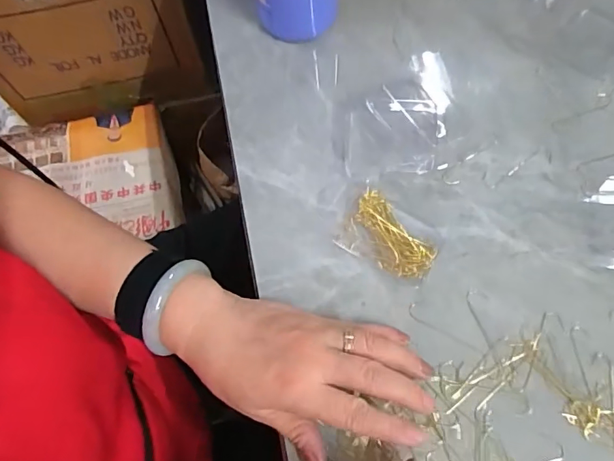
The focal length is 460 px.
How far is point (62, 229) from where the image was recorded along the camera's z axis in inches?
12.68

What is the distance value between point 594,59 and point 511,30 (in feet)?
0.250

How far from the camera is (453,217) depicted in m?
0.359

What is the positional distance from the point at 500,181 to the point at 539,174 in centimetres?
3.2

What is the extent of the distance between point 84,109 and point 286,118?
537 millimetres

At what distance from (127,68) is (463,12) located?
0.520m

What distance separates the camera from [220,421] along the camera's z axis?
45.4 cm

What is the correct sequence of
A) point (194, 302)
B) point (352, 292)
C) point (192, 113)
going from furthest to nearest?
point (192, 113)
point (352, 292)
point (194, 302)

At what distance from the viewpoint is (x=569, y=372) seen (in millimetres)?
315

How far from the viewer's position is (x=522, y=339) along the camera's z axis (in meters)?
0.323

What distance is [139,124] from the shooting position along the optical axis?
0.738 meters

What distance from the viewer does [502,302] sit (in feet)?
1.099

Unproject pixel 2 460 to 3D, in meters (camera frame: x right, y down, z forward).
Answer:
(-0.141, 0.107, 0.215)

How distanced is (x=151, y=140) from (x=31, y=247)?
44.9 cm

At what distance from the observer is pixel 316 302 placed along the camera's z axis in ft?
1.117

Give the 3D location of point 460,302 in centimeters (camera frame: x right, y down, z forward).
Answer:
(11.2, 5.2, 33.7)

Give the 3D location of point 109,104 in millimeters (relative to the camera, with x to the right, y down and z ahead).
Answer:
(-336, -215, 789)

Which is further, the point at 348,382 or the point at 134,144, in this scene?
the point at 134,144

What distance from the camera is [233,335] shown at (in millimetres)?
289

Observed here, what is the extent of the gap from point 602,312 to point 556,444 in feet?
0.326

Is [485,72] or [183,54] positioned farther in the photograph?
[183,54]

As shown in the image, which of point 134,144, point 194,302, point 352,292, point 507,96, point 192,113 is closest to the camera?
point 194,302
